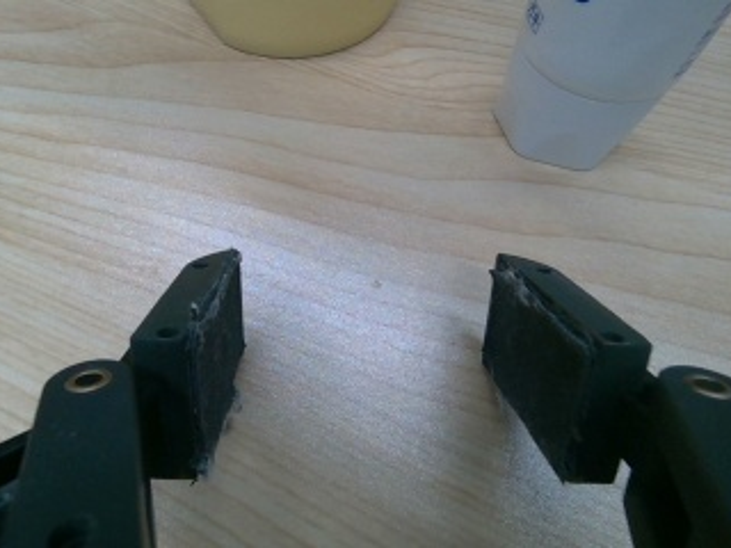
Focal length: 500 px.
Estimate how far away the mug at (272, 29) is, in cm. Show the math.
True size: about 5.3 cm
Opposite edges: (211, 29), (380, 29)
Size in the image = 380 - 211 = 169 px
Depth = focal length * true size / size in the image = 500 * 5.3 / 169 = 15.7 cm
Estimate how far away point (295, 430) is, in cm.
10.1
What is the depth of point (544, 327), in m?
0.07
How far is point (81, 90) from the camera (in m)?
0.15
